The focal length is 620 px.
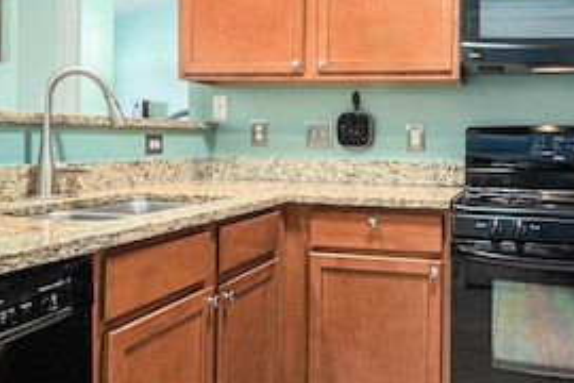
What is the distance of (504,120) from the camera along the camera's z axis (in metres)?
2.44

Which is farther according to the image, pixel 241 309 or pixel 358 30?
pixel 358 30

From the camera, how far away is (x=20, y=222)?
1431 mm

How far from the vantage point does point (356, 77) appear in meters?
2.35

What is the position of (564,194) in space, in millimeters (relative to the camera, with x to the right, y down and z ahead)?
(1054, 11, 2243)

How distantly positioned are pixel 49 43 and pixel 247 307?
2.17 metres

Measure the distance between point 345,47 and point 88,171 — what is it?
3.34 feet

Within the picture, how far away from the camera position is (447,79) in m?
2.26

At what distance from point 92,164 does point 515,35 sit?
1.52 meters

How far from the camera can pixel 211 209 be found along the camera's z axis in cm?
167

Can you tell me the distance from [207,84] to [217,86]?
0.10m

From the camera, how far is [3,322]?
3.47ft

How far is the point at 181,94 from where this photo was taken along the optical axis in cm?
668

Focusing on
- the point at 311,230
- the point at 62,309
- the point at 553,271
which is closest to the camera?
the point at 62,309

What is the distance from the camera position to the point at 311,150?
9.01 feet

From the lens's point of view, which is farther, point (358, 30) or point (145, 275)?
point (358, 30)

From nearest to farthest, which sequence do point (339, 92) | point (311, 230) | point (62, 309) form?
point (62, 309), point (311, 230), point (339, 92)

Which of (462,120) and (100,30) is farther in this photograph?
(100,30)

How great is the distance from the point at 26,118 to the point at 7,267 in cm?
100

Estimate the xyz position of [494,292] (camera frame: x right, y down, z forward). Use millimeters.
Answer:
(658, 315, 1906)

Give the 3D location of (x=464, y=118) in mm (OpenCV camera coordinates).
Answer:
(746, -308, 2500)

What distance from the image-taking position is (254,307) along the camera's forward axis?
199 centimetres

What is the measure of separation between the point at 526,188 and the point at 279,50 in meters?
1.11
